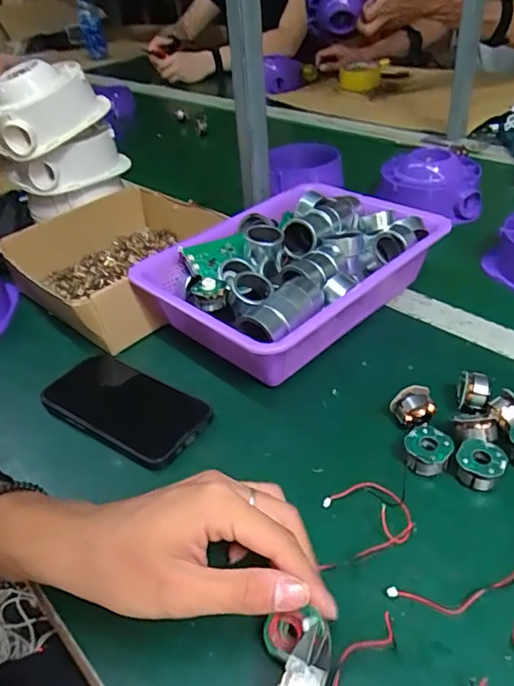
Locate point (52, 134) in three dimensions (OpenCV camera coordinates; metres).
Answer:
(-0.216, -0.221, 0.562)

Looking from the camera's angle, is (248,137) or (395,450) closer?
(395,450)

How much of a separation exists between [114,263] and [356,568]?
0.42 meters

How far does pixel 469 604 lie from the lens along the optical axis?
30.6 centimetres

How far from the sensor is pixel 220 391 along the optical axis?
0.47m

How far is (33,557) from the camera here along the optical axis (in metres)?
0.28

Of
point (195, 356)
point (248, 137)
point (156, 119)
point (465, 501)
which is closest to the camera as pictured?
point (465, 501)

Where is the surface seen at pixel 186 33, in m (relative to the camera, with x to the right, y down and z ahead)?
(-0.191, -0.838, 1.438)

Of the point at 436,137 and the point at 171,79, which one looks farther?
the point at 171,79

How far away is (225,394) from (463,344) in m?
0.22

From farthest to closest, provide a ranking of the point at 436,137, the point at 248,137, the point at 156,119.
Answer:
the point at 156,119
the point at 436,137
the point at 248,137

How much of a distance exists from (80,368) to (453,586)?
366 millimetres

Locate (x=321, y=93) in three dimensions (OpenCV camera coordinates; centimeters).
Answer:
(12.8, -49.9, 106.1)

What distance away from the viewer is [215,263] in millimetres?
507

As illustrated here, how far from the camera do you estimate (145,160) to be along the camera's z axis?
1.29 meters

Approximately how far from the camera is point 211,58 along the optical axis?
1212 mm

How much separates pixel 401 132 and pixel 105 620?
0.83m

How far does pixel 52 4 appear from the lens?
1.58 meters

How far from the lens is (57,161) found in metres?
0.59

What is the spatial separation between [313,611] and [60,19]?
1.81 metres

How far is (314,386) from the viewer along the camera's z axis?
46.0 centimetres

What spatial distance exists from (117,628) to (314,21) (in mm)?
907

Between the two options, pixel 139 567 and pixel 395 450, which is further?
pixel 395 450
